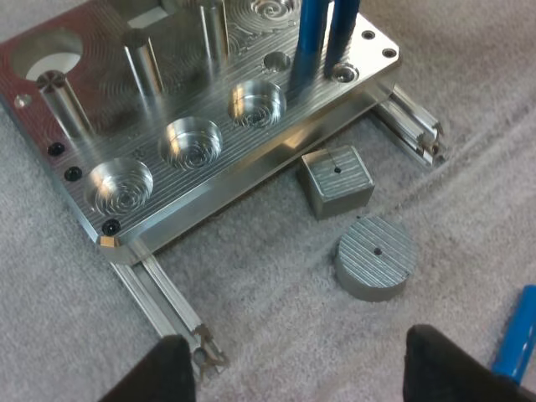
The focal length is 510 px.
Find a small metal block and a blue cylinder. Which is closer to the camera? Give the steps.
Small metal block: pixel (337, 183), depth ≈ 34.6 cm
Blue cylinder: pixel (516, 349), depth ≈ 30.9 cm
Compare the depths: 30.9 < 34.6
Closer: blue cylinder
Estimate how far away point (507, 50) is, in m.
0.442
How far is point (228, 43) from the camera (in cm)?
35.7
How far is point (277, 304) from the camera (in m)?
0.336
